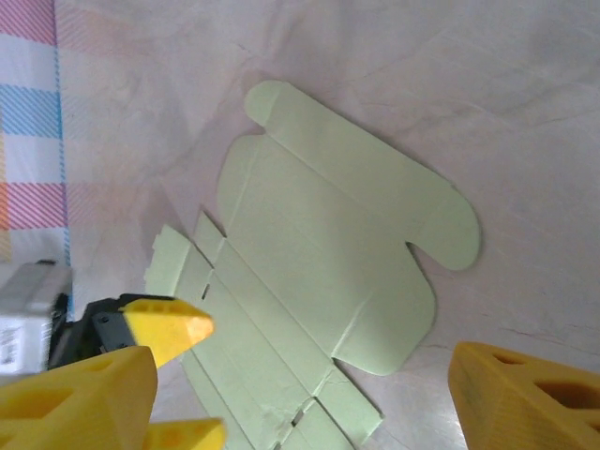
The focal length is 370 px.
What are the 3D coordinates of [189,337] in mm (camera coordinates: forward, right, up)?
(273, -79, -83)

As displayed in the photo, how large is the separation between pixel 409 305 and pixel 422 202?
59 millimetres

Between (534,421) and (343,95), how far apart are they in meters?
0.209

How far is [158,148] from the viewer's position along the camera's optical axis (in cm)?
40.8

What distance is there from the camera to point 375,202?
8.80 inches

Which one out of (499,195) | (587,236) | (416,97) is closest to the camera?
(587,236)

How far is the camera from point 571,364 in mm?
161

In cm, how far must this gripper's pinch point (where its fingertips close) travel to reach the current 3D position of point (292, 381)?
20.9

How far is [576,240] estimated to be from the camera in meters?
0.157

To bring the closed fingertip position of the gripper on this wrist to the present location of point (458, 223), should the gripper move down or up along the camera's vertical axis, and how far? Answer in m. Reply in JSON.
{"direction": "up", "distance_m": 0.037}

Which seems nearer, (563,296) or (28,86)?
(563,296)

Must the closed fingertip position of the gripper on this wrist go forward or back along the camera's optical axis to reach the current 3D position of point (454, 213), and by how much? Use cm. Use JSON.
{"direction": "forward", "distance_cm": 9.9}

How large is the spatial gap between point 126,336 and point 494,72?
275mm

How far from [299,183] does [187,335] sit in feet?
0.455

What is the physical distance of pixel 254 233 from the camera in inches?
11.94

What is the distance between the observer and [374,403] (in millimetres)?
233

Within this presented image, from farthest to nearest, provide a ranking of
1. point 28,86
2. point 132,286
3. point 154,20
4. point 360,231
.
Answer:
point 28,86
point 132,286
point 154,20
point 360,231

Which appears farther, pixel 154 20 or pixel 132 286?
pixel 132 286

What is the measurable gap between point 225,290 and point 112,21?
15.52 inches

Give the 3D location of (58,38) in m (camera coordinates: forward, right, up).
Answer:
(0.638, -0.415, 0.328)

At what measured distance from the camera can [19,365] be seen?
177 mm

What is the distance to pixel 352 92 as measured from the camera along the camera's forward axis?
23.0 centimetres

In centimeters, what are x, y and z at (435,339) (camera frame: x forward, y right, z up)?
(20.2, 7.7, -6.3)

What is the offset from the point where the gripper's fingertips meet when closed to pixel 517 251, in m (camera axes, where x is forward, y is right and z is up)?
(0.080, 0.103, 0.023)

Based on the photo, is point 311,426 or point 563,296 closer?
point 563,296

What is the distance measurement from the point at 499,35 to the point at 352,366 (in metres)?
0.205

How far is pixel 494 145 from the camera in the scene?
0.176 metres
